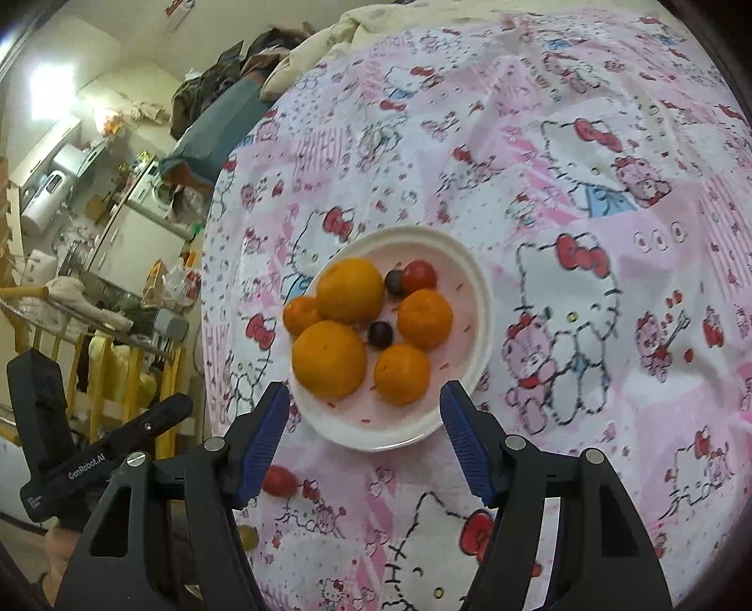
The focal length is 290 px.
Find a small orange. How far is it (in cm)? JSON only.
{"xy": [424, 315], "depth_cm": 20.4}
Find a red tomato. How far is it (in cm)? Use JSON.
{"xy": [280, 482], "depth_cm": 22.8}
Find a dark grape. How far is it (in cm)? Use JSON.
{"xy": [379, 332], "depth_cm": 24.4}
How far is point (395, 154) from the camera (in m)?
0.304
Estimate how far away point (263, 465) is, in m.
0.082
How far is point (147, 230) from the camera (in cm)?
192.4
